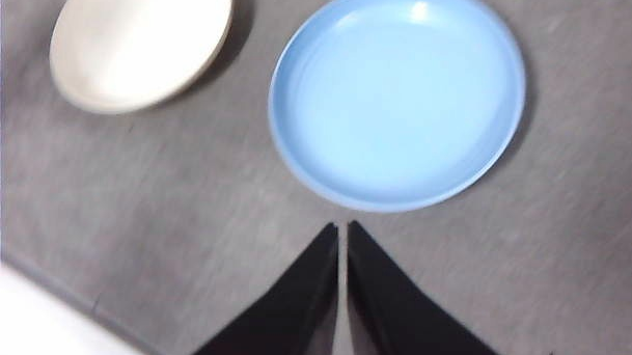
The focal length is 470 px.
1. Is the blue plate at 397,89 leftwards compared to the claw? Reply YES or NO.
NO.
2. Quick sanity check: is the white plate at 143,23 closer than 27 inches to the end effector tips? Reply YES or NO.
YES.
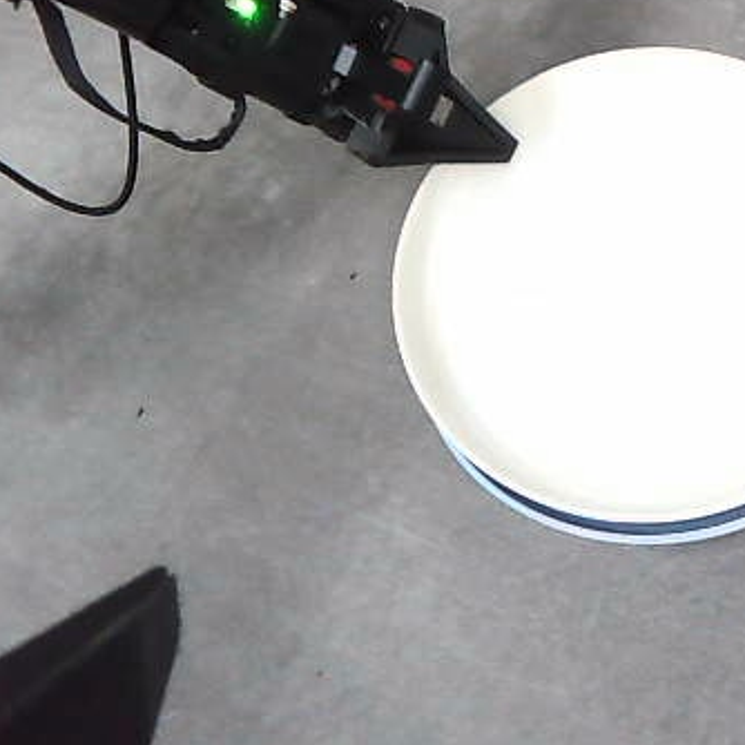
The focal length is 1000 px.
3. Is the white plate at 650,313 leftwards compared to the claw? Reply YES or NO.
NO.
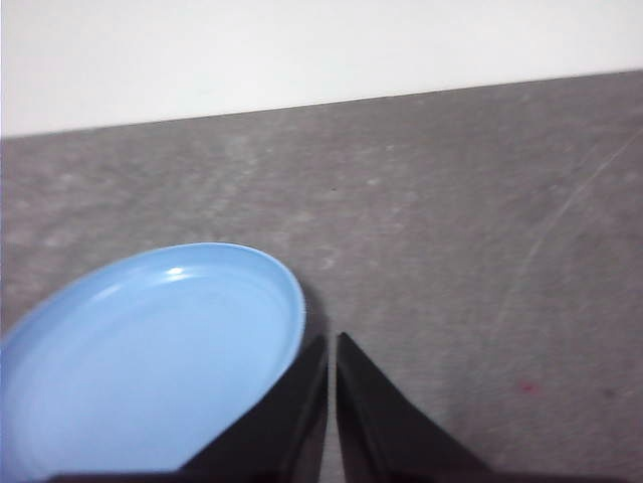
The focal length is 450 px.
4. Is the blue plate at 131,369 leftwards compared to the claw? Reply YES or NO.
YES.
